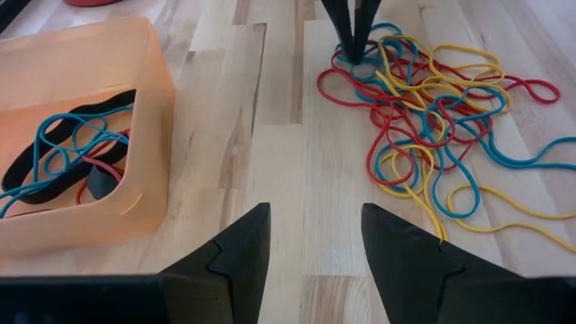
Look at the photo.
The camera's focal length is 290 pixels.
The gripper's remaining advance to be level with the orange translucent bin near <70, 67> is 19.5 centimetres.
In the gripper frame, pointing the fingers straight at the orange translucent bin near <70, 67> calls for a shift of 22.2 centimetres left and 4.9 centimetres up.
